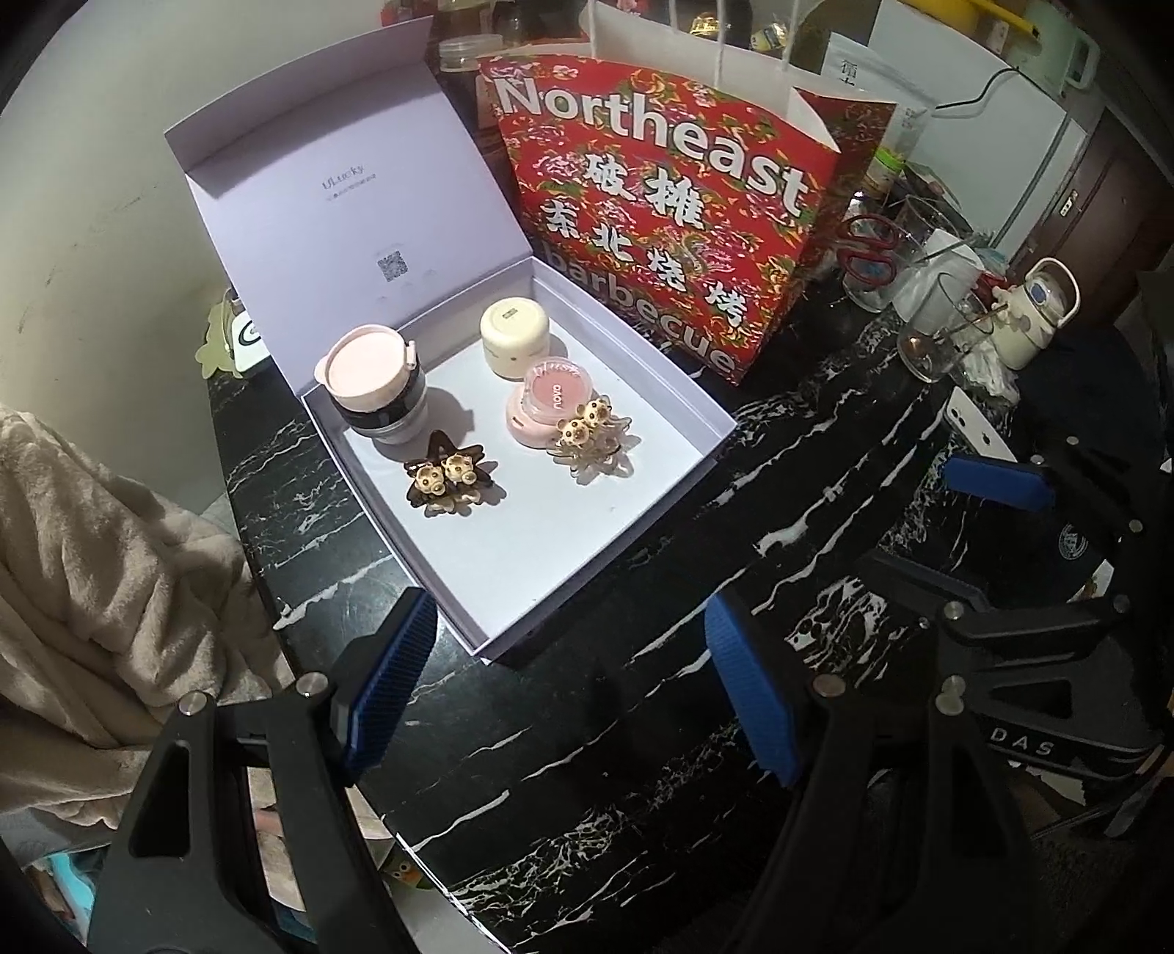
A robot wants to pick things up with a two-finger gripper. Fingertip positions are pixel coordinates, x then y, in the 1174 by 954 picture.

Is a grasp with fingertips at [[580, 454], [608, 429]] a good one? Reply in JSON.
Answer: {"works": false, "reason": "too_narrow"}

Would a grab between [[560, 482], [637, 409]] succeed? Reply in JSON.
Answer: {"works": true}

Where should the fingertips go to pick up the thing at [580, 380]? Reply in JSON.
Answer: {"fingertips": [[547, 464], [616, 412]]}

